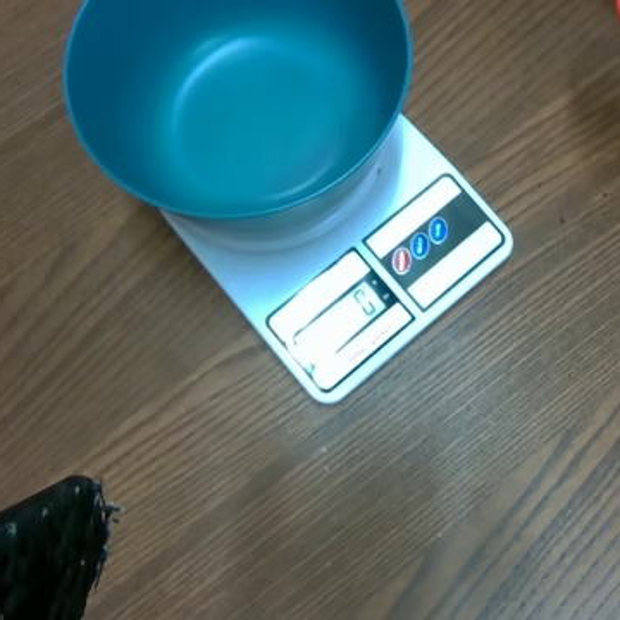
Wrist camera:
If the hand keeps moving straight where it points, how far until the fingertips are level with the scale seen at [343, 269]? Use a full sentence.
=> The forward offset of the scale from the gripper's fingertips along the approach axis is 235mm.
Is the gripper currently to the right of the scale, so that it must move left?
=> Yes
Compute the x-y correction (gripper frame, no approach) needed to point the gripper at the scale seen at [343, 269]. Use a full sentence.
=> The sideways and vertical offset from the gripper's axis to the scale seen at [343, 269] is 20mm to the left and 50mm down.
